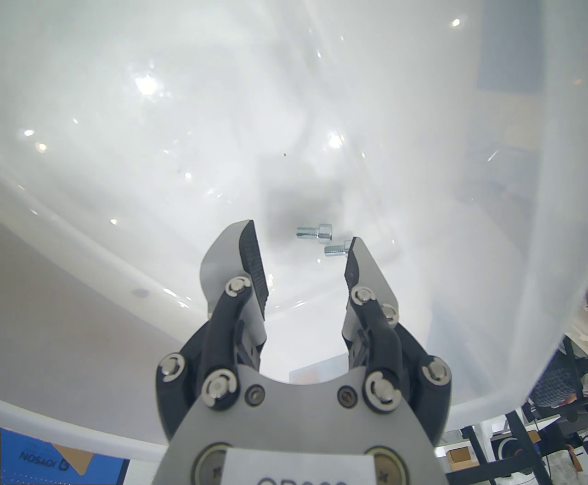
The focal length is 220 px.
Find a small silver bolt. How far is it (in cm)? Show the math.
Location: (323, 233)
Opposite edges: (296, 233), (331, 233)
Size in the image = 331 - 296 = 35 px
Physical size ≈ 2.2 cm
Distance = focal length * physical size / size in the image = 220 * 2.2 / 35 = 13.8 cm
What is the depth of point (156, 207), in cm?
12.3
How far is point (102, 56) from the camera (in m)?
0.078
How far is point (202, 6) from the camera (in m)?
0.071
